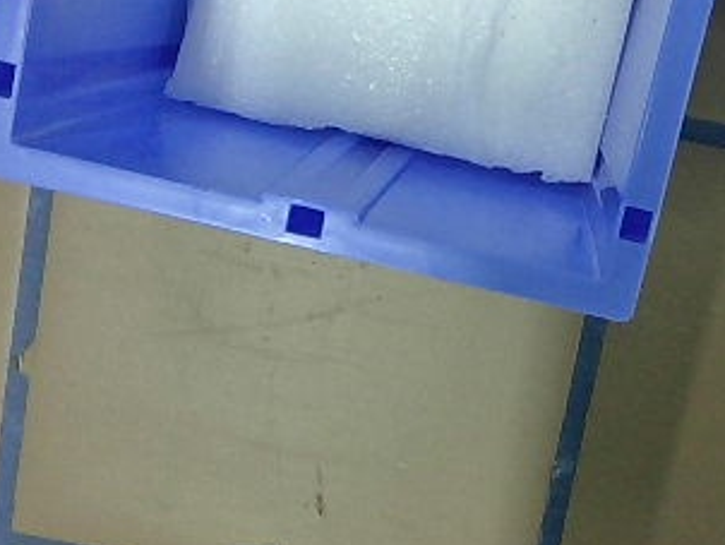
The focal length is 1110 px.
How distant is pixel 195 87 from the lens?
43.3 centimetres

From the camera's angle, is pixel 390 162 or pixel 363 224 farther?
pixel 390 162

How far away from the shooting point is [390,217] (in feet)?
1.130

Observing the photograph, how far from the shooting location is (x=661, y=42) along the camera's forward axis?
0.990ft

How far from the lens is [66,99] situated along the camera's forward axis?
0.365 m

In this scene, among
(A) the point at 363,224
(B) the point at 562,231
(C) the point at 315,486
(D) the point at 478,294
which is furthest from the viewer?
(C) the point at 315,486

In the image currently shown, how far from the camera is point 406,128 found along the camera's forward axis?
0.424 meters

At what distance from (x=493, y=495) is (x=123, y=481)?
0.532 ft

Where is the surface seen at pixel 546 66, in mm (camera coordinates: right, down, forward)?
(69, -78, 411)

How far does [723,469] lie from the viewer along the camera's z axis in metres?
0.475

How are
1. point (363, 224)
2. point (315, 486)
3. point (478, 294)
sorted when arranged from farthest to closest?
point (315, 486)
point (478, 294)
point (363, 224)

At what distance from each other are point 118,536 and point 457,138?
242 millimetres

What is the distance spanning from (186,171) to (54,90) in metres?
0.048

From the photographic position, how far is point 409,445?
1.621 feet

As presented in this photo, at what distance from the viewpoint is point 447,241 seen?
33.3 centimetres

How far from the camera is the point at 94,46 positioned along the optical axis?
1.243ft

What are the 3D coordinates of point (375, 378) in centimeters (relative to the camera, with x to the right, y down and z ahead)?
(0.6, 4.5, 48.9)

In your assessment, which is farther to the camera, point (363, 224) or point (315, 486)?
point (315, 486)

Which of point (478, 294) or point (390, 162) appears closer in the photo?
point (390, 162)

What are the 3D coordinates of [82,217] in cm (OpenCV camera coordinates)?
(-11.6, -2.4, 49.0)

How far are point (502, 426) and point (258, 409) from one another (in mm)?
106

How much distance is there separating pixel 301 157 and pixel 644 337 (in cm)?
17.0

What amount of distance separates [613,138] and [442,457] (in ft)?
0.568
